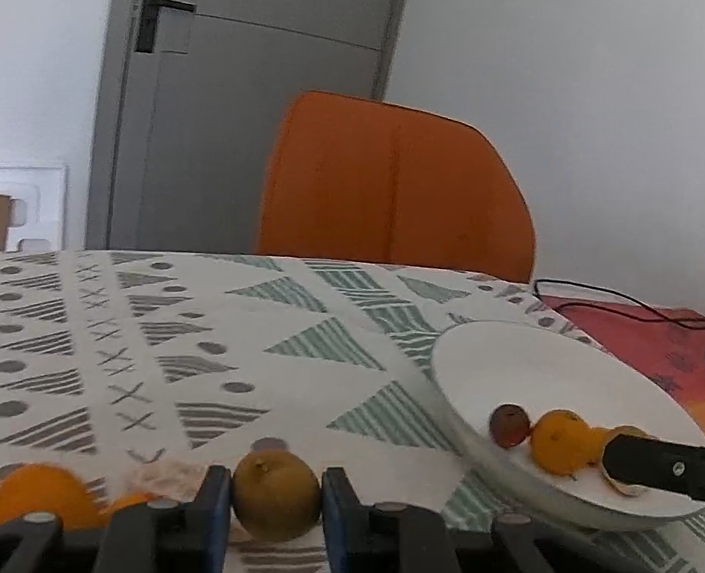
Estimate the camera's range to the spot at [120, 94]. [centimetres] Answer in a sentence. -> The range from the camera to the spot at [120, 94] is 144.0 cm.
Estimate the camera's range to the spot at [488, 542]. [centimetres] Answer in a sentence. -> The range from the camera to the spot at [488, 542] is 9.5 cm.
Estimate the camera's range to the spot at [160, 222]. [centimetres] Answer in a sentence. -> The range from the camera to the spot at [160, 222] is 163.5 cm.
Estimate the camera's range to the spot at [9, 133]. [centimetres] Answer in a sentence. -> The range from the camera to the spot at [9, 133] is 133.7 cm.
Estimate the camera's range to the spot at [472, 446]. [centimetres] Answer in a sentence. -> The range from the camera to the spot at [472, 446] is 28.0 cm.
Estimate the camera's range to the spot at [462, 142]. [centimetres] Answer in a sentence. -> The range from the camera to the spot at [462, 142] is 90.7 cm.
